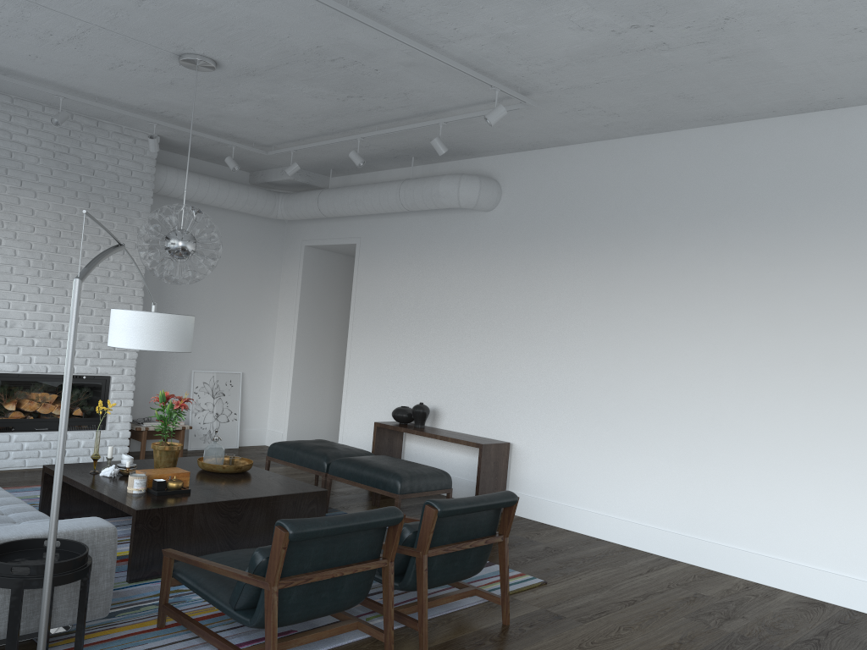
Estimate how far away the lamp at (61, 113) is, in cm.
605.2
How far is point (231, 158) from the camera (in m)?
7.149
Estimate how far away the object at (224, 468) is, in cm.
531.8
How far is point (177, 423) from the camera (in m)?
7.857
